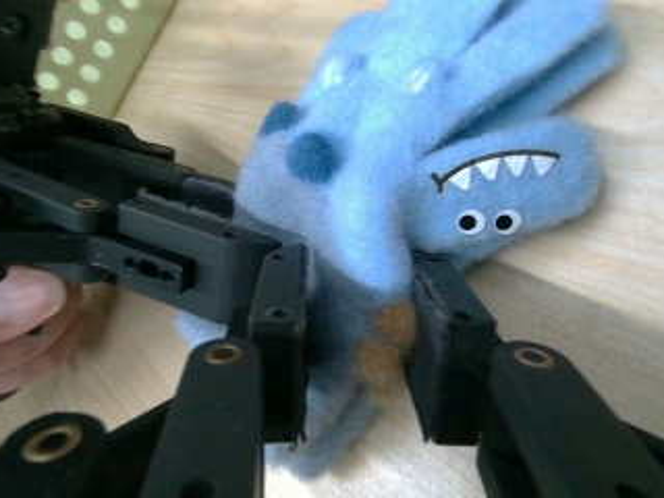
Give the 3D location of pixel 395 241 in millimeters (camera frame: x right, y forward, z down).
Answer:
(14, 99, -2)

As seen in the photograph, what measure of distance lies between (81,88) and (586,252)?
0.251 metres

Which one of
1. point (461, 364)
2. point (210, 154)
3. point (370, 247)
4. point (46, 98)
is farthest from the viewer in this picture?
point (46, 98)

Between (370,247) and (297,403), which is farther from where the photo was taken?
(370,247)

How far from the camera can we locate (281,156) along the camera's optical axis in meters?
0.112

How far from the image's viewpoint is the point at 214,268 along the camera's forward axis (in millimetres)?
107

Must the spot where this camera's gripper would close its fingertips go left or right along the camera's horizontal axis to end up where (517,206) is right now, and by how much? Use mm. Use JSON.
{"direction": "right", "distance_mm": 36}

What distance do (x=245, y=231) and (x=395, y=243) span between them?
0.037 m

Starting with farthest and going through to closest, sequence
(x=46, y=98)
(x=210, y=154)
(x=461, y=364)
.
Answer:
(x=46, y=98)
(x=210, y=154)
(x=461, y=364)

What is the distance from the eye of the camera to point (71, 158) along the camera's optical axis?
144 mm

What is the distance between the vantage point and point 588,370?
0.090 m

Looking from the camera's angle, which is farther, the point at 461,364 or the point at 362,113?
the point at 362,113

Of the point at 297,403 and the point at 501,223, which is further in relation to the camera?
the point at 501,223

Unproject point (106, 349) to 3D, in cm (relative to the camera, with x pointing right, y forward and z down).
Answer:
(-9.6, 18.7, 4.3)

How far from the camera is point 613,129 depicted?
0.330 feet

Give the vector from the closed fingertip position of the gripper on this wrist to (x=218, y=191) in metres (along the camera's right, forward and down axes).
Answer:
(-0.037, 0.023, -0.024)

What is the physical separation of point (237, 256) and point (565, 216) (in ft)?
0.234

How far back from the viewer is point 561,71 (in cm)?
10.3

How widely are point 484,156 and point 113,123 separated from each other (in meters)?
0.134

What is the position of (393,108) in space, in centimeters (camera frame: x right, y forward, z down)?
(1.4, 10.3, -3.2)

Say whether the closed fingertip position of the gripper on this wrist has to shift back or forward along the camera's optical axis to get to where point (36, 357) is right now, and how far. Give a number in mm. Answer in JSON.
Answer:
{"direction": "forward", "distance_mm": 50}

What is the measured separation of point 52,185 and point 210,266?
0.048m

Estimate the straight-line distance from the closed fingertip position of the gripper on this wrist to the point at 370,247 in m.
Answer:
0.017

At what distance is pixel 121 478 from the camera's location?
5.7 cm

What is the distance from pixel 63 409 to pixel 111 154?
0.124m

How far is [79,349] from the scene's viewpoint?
0.202m

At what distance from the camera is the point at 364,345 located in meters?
0.101
